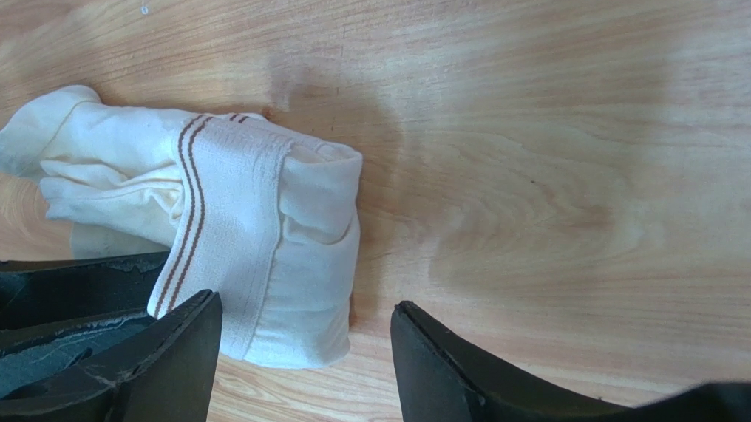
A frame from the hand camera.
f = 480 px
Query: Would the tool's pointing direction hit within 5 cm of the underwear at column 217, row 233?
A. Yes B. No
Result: A.
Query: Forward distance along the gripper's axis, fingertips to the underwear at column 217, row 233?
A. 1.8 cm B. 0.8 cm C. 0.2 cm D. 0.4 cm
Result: A.
